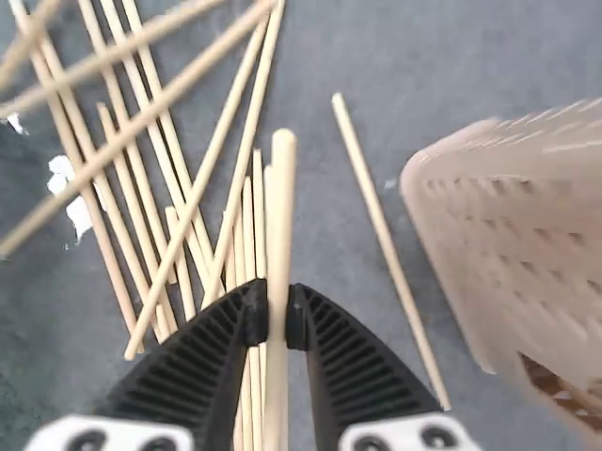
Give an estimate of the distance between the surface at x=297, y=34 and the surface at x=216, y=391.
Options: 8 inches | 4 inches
8 inches

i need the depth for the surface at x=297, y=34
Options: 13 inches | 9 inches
9 inches

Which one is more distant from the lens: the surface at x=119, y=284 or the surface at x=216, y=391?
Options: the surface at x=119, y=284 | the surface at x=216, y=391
the surface at x=119, y=284

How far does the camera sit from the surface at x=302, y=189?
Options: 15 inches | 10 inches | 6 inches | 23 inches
10 inches

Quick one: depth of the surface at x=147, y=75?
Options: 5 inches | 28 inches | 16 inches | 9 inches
9 inches

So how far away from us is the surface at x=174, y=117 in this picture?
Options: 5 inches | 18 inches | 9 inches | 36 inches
9 inches

